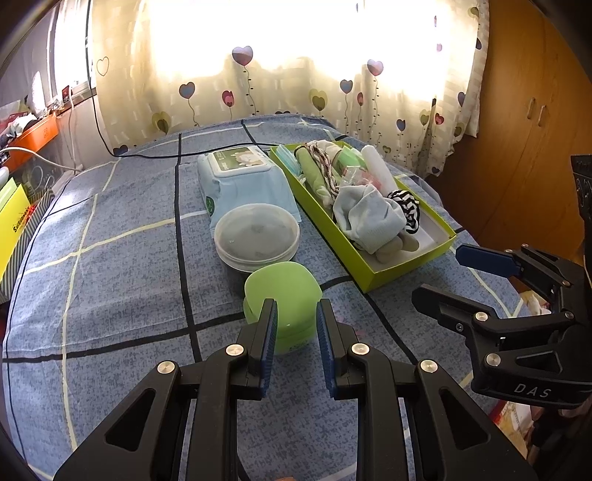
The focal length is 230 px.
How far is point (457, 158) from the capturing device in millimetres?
761

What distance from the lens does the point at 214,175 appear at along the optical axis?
22.0 centimetres

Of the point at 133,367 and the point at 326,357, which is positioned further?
the point at 133,367

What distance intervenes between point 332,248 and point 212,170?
162 millimetres

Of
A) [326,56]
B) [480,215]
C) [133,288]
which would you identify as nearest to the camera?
[133,288]

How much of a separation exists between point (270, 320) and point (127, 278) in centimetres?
20.2

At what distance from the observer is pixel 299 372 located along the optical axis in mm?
160

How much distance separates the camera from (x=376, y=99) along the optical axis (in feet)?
2.15

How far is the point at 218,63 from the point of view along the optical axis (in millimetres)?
426

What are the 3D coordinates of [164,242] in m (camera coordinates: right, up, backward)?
(-0.156, 0.007, -0.241)

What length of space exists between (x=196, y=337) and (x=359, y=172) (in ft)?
0.86

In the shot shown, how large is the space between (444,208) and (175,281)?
3.714 ft

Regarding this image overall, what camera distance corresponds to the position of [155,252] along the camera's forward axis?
231 mm

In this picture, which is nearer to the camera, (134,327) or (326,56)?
(134,327)

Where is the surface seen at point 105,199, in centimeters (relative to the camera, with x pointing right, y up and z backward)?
(-33.6, 8.7, -29.4)

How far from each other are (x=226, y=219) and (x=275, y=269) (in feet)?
0.22

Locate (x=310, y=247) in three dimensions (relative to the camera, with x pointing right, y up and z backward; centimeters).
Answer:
(1.8, 0.1, -24.8)

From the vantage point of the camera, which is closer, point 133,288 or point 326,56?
point 133,288

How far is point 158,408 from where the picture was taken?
45 mm

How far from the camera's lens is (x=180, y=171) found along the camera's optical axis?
1.141ft

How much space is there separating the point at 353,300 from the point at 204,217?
20.5cm

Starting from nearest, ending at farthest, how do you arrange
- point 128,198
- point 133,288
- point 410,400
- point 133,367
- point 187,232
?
1. point 410,400
2. point 133,367
3. point 133,288
4. point 187,232
5. point 128,198

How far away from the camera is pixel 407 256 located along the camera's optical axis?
0.814ft
